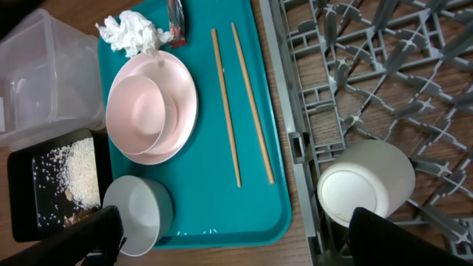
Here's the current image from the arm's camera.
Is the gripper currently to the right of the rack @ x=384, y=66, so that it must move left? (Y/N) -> N
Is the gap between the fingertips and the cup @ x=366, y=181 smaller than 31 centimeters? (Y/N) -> Y
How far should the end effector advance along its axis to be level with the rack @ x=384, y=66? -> approximately 7.8 inches
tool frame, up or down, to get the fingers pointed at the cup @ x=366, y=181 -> down
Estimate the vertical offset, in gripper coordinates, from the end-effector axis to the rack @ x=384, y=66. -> 1.1 inches up
